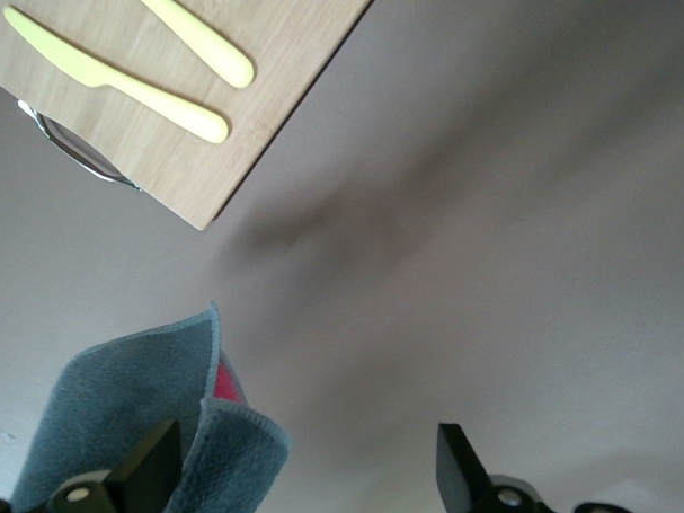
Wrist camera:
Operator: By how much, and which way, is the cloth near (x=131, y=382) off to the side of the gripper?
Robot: left by 8.0 cm
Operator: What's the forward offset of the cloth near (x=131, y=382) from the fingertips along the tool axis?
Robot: approximately 2.7 cm
